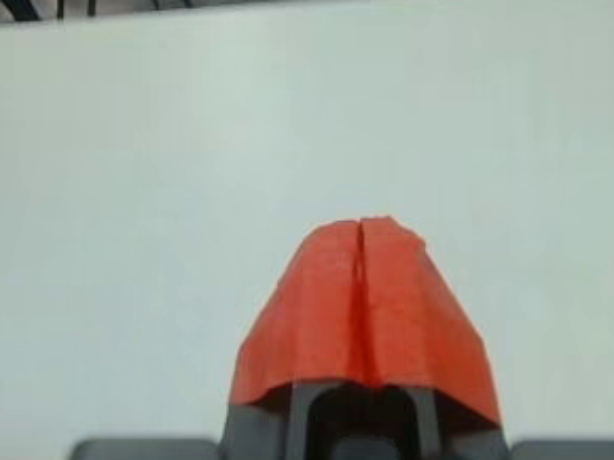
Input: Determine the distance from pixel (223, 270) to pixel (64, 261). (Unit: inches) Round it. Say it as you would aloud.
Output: three inches
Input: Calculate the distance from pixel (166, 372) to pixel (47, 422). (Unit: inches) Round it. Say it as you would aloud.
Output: two inches
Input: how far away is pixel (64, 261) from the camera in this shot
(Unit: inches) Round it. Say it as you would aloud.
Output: thirteen inches
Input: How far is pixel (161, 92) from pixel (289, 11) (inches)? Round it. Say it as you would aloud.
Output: seven inches
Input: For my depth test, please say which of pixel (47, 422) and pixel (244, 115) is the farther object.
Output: pixel (244, 115)
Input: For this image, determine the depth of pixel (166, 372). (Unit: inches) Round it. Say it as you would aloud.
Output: ten inches
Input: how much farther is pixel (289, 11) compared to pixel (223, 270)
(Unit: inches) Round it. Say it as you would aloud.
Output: twelve inches
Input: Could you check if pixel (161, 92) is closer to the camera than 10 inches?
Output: no
